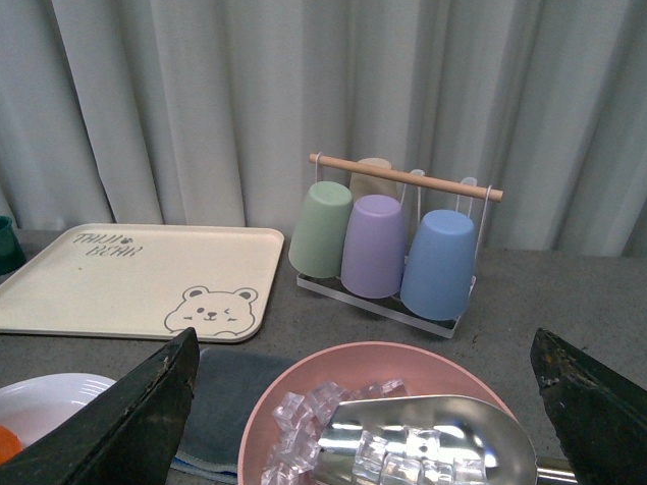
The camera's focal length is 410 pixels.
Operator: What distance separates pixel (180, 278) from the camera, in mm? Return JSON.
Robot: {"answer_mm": 606}
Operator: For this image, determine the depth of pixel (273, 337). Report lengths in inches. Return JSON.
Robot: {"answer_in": 19.9}
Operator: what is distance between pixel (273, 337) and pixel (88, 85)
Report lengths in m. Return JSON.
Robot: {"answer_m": 0.441}
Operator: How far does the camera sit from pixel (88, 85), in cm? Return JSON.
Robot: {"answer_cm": 57.2}
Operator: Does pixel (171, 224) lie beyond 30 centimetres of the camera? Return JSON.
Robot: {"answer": true}
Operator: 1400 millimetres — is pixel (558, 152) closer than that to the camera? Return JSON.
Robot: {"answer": true}
